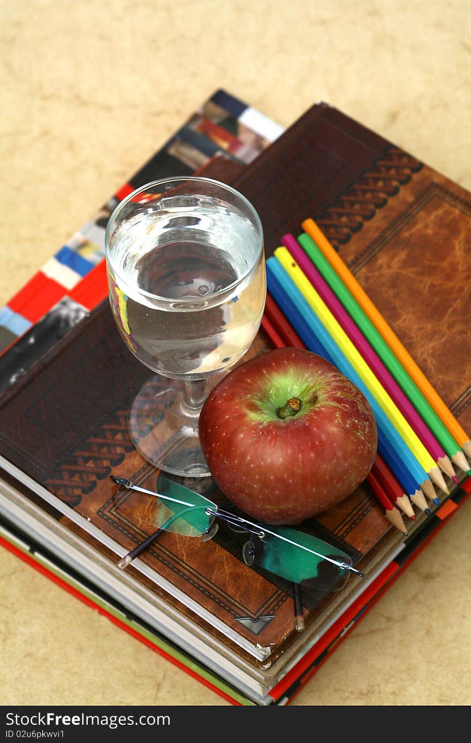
Q: From this photo, how wide is the yellow colored pencil near (x=359, y=365)? Reply in plain English.
A: To grasp the yellow colored pencil near (x=359, y=365), the gripper must open about 0.6 cm.
Q: checking depth order, the wine glass near (x=183, y=303) or the colored pencil near (x=369, y=355) nearer the camera? Reply in plain English.
A: In the depth comparison of the wine glass near (x=183, y=303) and the colored pencil near (x=369, y=355), the closer one is the wine glass.
Q: For a two-finger grasp, how wide is the blue colored pencil near (x=337, y=360)? Reply in plain English.
A: The blue colored pencil near (x=337, y=360) is approximately 0.6 cm in width.
Q: How long is the wine glass near (x=183, y=303)? Reply in plain English.
A: The real-world length of the wine glass near (x=183, y=303) comes to approximately 13.6 cm.
Q: Quick question, how long is the eyeglasses? Reply in plain English.
A: The span of the eyeglasses along its longest direction is 12.6 cm.
Q: Looking at the colored pencil near (x=369, y=355), how wide is it? Reply in plain English.
A: The true width of the colored pencil near (x=369, y=355) is 0.6 cm.
